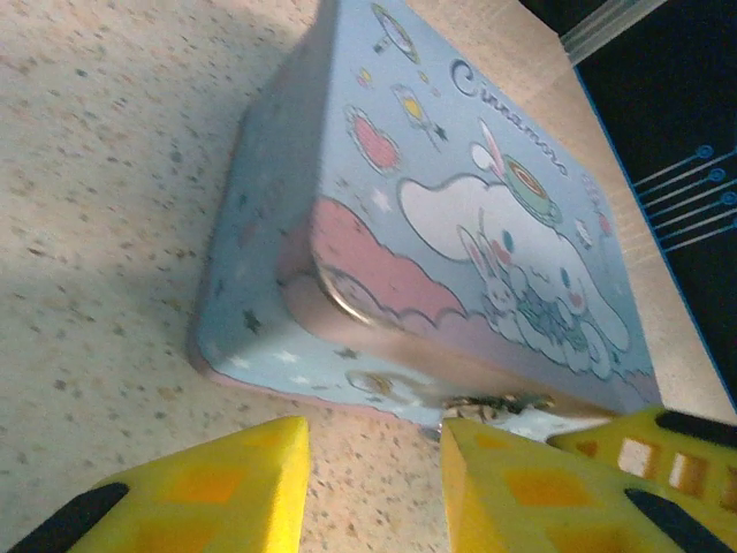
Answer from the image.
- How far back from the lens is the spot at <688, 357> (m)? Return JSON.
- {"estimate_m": 0.505}
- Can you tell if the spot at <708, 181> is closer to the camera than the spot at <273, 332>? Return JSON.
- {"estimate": false}
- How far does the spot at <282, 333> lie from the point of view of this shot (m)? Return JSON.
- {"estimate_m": 0.103}
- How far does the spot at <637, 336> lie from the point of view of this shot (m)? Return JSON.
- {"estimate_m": 0.191}
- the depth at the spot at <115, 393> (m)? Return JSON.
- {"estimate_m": 0.122}
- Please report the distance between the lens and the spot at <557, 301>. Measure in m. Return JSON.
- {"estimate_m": 0.152}
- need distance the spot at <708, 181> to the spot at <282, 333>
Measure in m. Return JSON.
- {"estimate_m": 0.728}
